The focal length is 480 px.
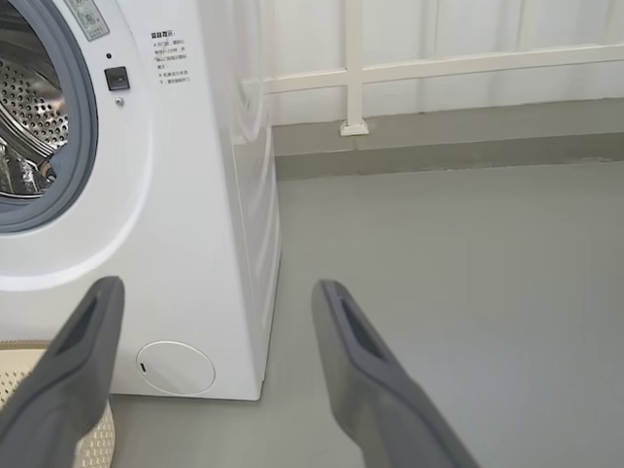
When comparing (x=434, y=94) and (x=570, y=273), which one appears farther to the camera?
(x=434, y=94)

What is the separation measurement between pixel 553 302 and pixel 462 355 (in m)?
0.18

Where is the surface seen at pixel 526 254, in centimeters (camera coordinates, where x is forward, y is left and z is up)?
(88.3, -34.5, -3.2)

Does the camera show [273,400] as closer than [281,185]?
Yes

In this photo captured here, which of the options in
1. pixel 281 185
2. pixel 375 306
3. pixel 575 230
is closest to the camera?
pixel 375 306

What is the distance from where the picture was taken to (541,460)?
56.1cm

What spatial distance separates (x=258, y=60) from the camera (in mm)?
653

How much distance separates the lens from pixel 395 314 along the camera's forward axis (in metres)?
0.77

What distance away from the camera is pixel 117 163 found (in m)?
0.45

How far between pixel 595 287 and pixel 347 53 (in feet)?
2.06

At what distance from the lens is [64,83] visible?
1.324 feet

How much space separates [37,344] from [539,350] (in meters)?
0.64

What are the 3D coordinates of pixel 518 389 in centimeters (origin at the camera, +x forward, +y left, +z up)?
(64.2, -24.0, -18.5)

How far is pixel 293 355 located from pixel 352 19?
71.1 cm

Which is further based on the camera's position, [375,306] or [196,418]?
[375,306]

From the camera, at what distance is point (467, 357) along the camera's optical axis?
69.1 cm

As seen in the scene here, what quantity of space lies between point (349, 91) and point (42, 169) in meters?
0.70

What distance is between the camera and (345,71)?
1074 mm

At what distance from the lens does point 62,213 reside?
0.49 m

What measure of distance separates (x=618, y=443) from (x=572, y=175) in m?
0.66

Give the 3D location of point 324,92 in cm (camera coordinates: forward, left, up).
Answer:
(113.5, -2.8, 32.9)

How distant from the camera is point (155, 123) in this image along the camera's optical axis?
16.45 inches

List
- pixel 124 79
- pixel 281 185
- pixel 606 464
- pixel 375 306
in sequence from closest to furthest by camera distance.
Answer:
pixel 124 79, pixel 606 464, pixel 375 306, pixel 281 185
